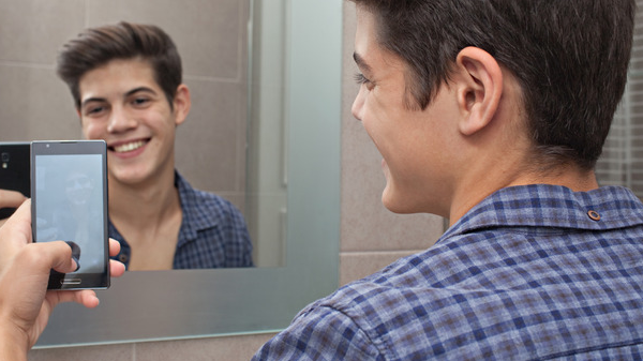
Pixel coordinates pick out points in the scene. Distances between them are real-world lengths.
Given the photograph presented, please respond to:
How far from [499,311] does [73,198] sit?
48cm

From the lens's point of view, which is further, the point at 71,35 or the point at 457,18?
the point at 71,35

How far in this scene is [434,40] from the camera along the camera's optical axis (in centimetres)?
51

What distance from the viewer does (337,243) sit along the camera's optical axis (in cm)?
102

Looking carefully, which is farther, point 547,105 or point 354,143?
point 354,143

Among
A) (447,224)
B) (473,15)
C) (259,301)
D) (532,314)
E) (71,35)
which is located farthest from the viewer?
(447,224)

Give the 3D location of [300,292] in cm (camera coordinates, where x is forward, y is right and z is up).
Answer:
(99, -3, -17)

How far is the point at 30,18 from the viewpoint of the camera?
792mm

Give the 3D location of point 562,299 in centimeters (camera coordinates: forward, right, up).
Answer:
(42, 15, -8)

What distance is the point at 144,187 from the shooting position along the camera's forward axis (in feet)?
2.86

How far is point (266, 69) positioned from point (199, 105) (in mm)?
125

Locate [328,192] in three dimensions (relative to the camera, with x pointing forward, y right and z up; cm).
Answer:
(102, 1, -2)

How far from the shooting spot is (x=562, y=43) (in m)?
0.49

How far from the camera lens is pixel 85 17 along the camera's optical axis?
819mm

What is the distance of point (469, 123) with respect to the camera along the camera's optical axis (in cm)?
51

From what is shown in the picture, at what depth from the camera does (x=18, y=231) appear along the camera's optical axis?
0.66 metres

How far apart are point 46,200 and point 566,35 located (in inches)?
20.8

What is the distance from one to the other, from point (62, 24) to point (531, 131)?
60cm

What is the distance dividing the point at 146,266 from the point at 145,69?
0.27 metres

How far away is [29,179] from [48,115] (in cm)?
8

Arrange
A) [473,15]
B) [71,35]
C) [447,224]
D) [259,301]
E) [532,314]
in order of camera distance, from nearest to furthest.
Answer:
[532,314] < [473,15] < [71,35] < [259,301] < [447,224]

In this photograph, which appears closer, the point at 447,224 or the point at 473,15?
the point at 473,15

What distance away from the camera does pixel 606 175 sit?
1.20m
